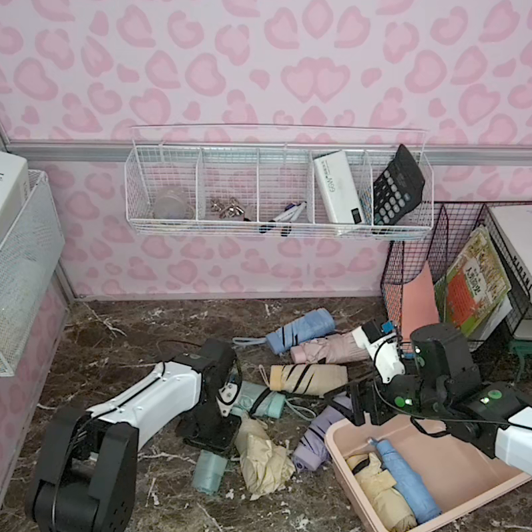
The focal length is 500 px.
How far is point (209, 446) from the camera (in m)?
0.84
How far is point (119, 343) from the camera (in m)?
1.15
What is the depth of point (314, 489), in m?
0.92
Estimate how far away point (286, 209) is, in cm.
100.8
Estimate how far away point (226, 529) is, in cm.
87.4
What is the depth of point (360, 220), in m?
0.95
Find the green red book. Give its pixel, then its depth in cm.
(476, 283), 103.1 cm
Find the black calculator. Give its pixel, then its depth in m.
(396, 190), 0.935 m
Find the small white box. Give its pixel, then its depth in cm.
(337, 179), 92.9 cm
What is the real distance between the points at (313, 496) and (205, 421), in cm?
26.3
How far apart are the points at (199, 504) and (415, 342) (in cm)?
51.2
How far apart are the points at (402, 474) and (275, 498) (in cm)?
23.1
